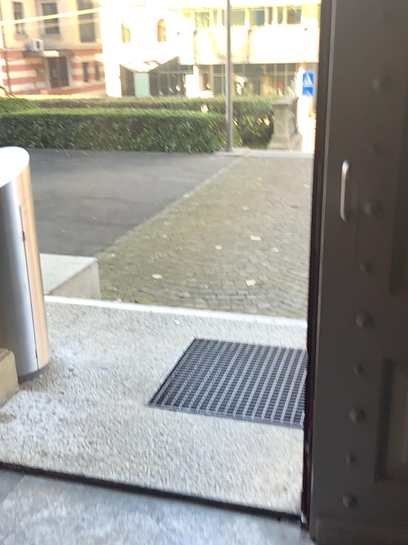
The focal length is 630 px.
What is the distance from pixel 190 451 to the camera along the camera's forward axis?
8.07 ft

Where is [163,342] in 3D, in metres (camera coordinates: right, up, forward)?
(-0.22, -0.38, 3.51)

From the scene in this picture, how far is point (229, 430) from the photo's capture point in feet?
8.47

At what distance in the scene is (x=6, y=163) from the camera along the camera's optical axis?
270cm

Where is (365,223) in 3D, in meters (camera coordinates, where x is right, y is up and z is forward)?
(0.41, 0.13, 1.60)

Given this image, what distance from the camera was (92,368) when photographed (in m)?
3.18

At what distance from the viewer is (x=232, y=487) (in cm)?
226

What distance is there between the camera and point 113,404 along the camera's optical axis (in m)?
2.83

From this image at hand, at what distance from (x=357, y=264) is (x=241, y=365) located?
1.63 metres

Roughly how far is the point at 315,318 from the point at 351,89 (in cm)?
64

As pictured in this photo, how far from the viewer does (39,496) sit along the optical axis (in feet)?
7.38

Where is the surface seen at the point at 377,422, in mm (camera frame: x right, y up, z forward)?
(484, -416, 1762)

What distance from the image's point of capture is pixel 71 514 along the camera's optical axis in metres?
2.16

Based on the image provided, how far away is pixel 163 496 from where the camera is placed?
2.24 metres

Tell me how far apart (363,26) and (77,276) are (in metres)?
3.32

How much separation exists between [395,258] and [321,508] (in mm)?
806
